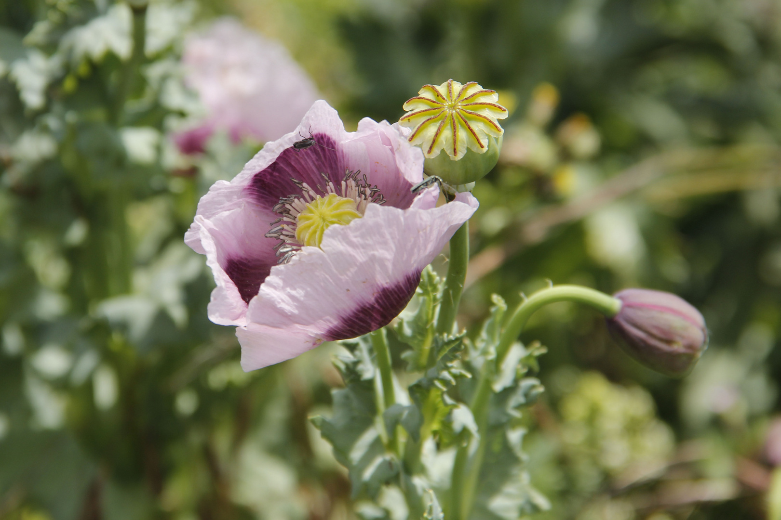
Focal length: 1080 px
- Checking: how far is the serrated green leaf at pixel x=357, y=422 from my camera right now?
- 26.4 cm
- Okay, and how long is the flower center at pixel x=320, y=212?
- 2.8 cm
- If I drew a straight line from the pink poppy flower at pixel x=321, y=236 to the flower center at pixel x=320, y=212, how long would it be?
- 0.6 cm
